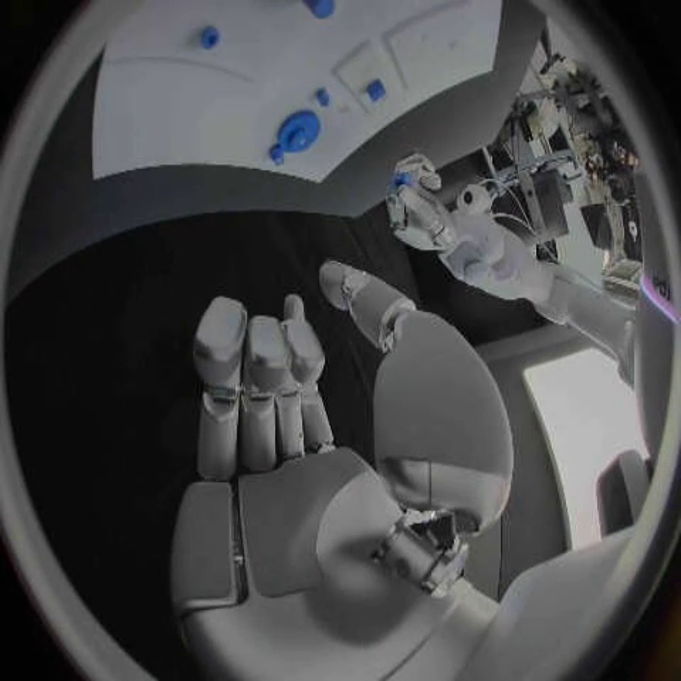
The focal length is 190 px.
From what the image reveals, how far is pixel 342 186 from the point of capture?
1.483ft

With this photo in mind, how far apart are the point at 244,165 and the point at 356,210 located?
57.4 centimetres

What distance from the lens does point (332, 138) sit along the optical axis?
251mm

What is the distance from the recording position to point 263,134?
182 mm

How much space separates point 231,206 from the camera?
0.967 feet

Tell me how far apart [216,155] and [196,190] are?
0.062 metres

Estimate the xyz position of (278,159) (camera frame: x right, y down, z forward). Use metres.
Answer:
(-0.080, -0.204, 0.220)

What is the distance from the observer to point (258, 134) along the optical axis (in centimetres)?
17.9

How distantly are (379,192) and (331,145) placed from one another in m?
0.406

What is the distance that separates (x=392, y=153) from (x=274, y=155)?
311 mm

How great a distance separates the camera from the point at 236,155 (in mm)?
191

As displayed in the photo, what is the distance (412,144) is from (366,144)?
0.143 m

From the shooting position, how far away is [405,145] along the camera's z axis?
345mm

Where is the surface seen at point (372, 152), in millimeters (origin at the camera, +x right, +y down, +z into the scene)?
(82, -328, 340)

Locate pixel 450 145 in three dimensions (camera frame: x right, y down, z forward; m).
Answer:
(0.332, -0.448, 0.384)

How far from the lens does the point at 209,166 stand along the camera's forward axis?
0.180 m

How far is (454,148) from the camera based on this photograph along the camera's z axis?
40.4cm

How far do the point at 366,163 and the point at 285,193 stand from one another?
0.200 meters
